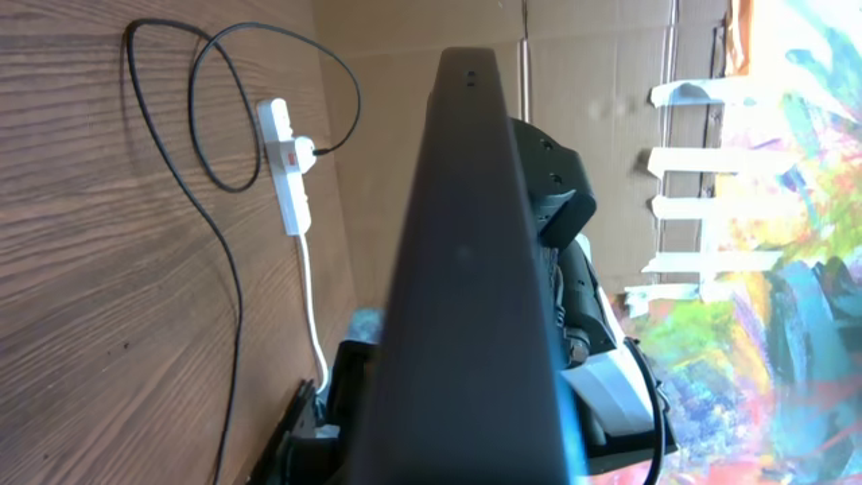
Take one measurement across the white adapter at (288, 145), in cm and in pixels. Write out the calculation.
Physical size ≈ 20.6 cm
Endpoints: (277, 98), (309, 228)
Size in the image = √((309 - 277)² + (228 - 98)²) = 134 px
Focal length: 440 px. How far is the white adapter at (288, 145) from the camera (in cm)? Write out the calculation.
Depth = focal length × physical size / size in the image = 440 × 20.6 / 134 = 67.6 cm
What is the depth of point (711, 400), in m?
1.165
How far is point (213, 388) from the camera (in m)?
0.466
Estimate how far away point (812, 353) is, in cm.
111.7
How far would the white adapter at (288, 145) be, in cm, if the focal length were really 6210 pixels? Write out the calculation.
Depth = focal length × physical size / size in the image = 6210 × 20.6 / 134 = 954.7 cm
